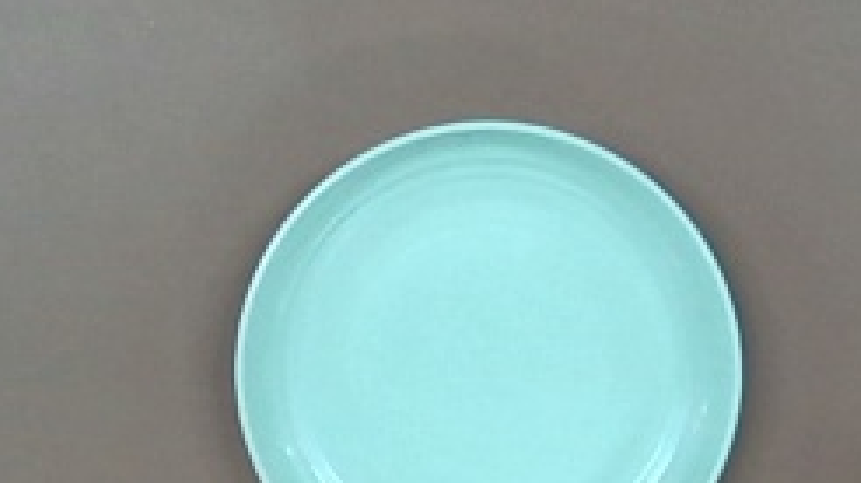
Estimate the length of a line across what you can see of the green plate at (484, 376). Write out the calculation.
True size ~ 19.9 cm
Edge pixels: (236, 372), (743, 372)
Size in the image = 743 - 236 = 507 px
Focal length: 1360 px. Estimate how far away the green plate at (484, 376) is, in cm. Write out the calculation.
Depth = focal length * true size / size in the image = 1360 * 19.9 / 507 = 53.4 cm
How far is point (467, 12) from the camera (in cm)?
52.7
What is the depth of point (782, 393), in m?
0.556
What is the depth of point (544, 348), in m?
0.549
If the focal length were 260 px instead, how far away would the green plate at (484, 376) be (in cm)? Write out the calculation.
Depth = focal length * true size / size in the image = 260 * 19.9 / 507 = 10.2 cm
